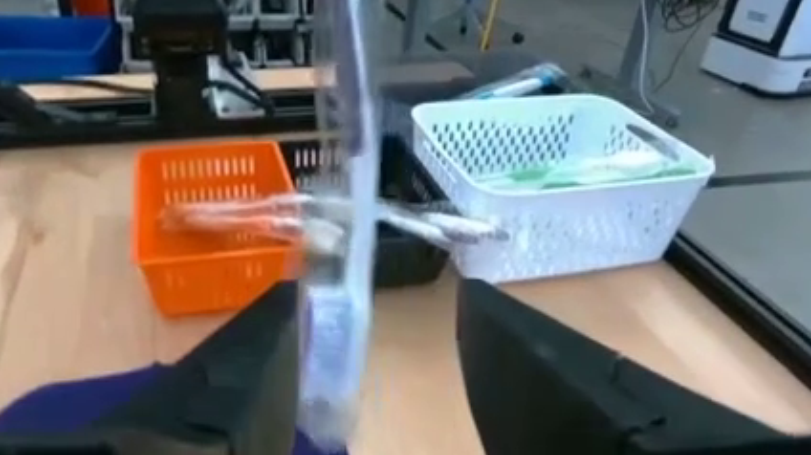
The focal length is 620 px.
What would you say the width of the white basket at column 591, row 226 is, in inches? 7.4 inches
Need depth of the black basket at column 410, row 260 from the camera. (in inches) 16.7 inches
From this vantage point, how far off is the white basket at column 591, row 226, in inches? 17.1 inches
